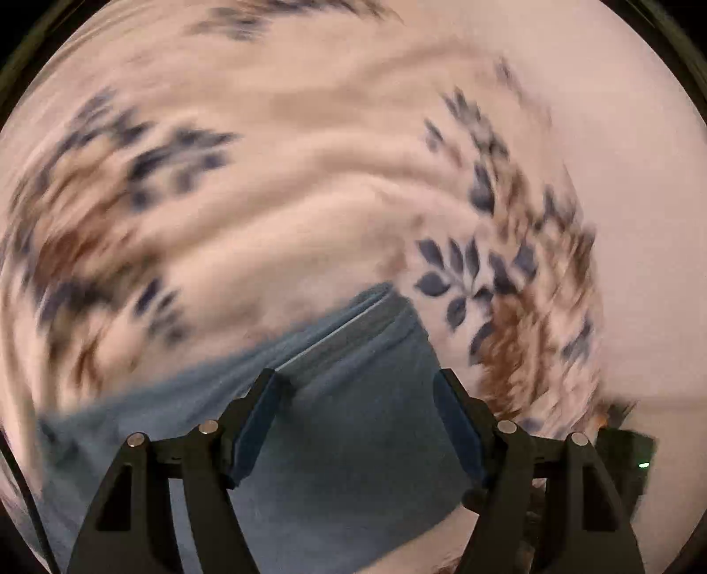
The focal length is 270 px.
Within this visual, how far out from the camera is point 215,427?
2.84 inches

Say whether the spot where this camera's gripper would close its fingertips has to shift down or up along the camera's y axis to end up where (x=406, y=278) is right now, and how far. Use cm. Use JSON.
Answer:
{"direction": "up", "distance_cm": 4.8}

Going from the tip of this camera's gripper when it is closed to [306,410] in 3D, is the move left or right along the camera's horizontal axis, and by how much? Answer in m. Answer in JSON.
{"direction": "left", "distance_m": 0.025}

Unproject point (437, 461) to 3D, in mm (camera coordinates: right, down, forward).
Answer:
(54, 107, 152)

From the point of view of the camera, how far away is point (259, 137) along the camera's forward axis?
13.7cm

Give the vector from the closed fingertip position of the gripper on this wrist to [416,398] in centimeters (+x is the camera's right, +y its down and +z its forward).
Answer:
(3.6, 2.4, 2.0)

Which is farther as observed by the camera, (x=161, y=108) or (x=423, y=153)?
(x=423, y=153)

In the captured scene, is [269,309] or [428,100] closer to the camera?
[269,309]

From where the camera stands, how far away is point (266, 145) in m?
0.139

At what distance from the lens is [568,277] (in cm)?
26.4

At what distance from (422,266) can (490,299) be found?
73 millimetres

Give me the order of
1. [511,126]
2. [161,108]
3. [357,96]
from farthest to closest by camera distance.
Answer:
[511,126], [357,96], [161,108]

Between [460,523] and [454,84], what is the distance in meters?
0.418

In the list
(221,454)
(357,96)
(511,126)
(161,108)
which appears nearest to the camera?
(221,454)

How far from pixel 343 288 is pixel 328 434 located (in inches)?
3.24

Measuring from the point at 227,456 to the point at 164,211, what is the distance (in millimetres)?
129

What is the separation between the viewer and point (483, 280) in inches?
7.82

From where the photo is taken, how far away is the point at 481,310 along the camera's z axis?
0.197 m

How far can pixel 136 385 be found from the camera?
10.9 cm

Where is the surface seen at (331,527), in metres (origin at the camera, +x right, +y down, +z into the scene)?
(-0.016, 0.147, 0.128)

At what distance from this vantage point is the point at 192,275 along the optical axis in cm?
12.4

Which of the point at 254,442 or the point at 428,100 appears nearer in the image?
the point at 254,442

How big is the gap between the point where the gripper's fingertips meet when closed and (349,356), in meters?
0.011

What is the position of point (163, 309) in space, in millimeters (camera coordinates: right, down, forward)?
(-102, 5, 117)

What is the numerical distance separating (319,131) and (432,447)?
216mm

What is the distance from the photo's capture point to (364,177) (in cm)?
16.0

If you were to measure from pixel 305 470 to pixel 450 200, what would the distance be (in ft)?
0.674
